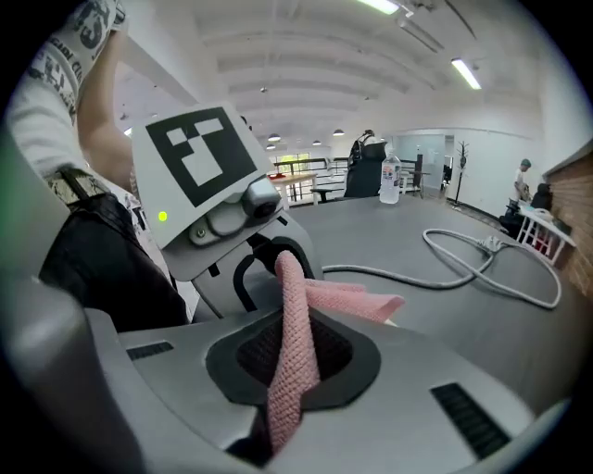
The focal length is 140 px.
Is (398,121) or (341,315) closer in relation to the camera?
(341,315)

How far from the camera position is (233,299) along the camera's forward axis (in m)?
0.09

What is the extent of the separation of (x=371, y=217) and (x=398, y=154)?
5798 mm

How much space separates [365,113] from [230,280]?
639.4 centimetres

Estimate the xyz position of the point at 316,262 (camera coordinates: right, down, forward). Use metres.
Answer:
(0.019, 0.030, 0.148)

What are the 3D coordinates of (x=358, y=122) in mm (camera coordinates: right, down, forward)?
(2242, -4250, 4212)

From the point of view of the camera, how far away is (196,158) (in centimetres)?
6.1

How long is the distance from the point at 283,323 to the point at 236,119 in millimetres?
143

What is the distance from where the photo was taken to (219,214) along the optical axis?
85 mm

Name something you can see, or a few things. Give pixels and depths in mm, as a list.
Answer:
- pink cloth (295, 362): 60 mm

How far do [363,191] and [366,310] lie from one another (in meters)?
1.35

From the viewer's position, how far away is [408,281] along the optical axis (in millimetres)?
160

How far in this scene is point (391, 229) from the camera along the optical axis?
0.30 meters

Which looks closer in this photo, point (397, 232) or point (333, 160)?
point (397, 232)

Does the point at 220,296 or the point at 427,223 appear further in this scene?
the point at 427,223

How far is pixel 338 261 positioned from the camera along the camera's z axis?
0.22 metres

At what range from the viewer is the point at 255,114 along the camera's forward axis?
4019 mm

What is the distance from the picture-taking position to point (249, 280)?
0.660 ft
